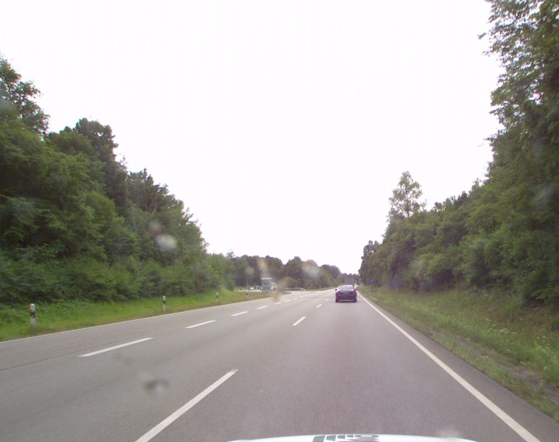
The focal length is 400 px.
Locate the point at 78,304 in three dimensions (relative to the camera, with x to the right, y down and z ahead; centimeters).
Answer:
(-1080, 466, 2364)

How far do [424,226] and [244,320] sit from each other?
25369 mm

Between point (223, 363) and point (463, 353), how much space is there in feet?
15.9

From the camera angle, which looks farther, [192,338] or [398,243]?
[398,243]

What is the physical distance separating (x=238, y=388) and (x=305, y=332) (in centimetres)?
703

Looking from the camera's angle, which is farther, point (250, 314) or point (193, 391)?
point (250, 314)

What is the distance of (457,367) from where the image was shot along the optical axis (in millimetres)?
6552

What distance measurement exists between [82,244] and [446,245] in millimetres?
26663

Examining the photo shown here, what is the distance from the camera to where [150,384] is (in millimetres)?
6398

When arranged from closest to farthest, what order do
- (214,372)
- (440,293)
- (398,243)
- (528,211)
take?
1. (214,372)
2. (528,211)
3. (440,293)
4. (398,243)

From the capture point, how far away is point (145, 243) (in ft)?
132

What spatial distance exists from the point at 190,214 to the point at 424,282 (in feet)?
109

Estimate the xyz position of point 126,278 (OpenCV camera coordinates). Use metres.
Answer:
(-9.81, 3.86, 28.00)

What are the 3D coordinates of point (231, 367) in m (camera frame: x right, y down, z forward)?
(-0.88, 2.71, 7.45)

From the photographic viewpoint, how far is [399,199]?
226 feet

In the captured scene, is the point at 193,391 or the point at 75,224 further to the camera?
the point at 75,224

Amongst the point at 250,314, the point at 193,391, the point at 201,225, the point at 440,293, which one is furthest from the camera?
the point at 201,225

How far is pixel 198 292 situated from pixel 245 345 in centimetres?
3391

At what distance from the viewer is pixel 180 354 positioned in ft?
30.3

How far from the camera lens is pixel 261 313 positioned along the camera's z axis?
2227cm

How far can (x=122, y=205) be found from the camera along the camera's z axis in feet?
133

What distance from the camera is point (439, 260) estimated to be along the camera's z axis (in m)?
28.7

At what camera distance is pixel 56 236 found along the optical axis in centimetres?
2733
